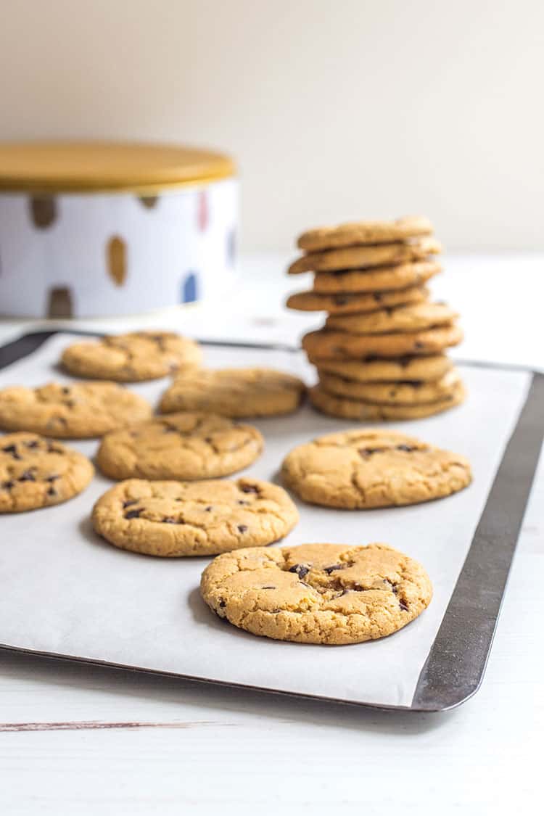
the stack of cookies width estimate: 9.4 centimetres
the golden brown cookie at pixel column 318, row 592 longest visible dimension: 8.5 centimetres
the stack of cookies distance from lens: 73.5 centimetres
